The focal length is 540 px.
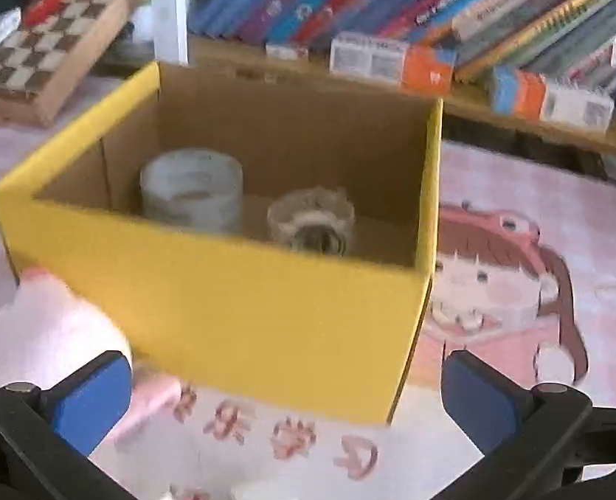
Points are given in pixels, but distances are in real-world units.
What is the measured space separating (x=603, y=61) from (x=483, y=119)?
0.177 m

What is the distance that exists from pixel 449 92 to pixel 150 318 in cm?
47.0

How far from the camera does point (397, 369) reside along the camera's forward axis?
278 millimetres

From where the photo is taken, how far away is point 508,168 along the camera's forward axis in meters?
0.569

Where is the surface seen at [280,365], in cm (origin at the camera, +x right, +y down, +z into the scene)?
(-1.4, 6.3, 29.5)

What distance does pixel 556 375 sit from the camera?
347mm

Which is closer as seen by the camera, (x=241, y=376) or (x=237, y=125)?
(x=241, y=376)

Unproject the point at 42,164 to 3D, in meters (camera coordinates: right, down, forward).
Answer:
(-0.163, -0.052, 0.308)

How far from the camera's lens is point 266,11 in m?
0.676

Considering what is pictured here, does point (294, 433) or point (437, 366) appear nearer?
point (294, 433)

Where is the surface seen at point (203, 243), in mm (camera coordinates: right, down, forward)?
(-48, -3, 251)

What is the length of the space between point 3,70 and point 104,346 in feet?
1.603

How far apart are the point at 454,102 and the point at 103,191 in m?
0.404

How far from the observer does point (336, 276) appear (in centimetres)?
24.6

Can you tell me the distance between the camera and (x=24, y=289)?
0.899 feet

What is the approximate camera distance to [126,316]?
0.984 ft

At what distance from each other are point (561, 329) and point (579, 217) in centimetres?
17.1

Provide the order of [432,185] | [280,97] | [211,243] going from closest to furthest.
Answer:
[211,243]
[432,185]
[280,97]

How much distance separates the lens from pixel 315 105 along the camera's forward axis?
424mm

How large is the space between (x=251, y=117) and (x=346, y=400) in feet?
0.817

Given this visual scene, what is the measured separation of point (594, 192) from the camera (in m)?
0.543

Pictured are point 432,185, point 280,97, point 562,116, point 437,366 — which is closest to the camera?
point 432,185

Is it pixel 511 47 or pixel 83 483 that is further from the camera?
pixel 511 47
